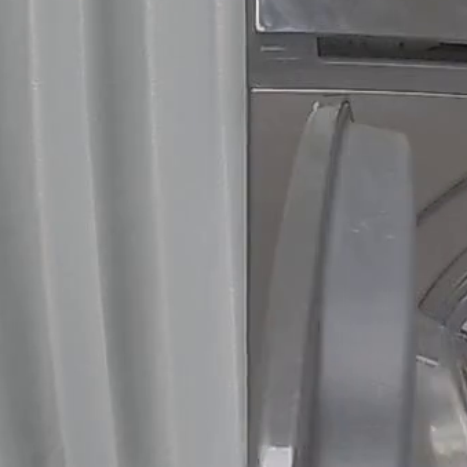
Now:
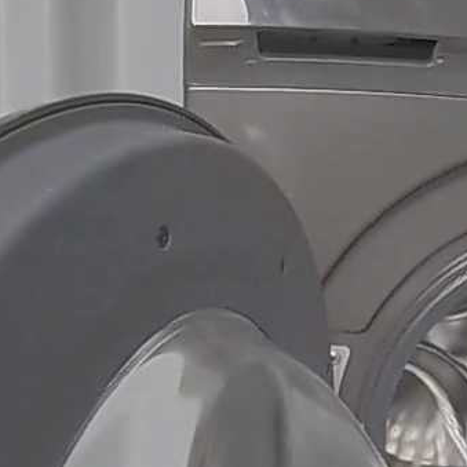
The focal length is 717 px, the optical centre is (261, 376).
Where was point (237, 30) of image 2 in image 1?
[297, 37]
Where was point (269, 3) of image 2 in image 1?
[326, 11]
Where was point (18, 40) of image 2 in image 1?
[51, 45]
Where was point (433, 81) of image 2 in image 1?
out of view
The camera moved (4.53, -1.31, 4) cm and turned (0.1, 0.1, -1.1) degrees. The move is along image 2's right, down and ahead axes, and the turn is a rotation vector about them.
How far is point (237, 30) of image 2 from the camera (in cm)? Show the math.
Same point in image 1: (297, 37)
Lens distortion: too large to triangulate
Depth ~ 44.7 cm
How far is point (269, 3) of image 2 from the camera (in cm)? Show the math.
Same point in image 1: (326, 11)
Lens distortion: too large to triangulate
Depth ~ 43.9 cm
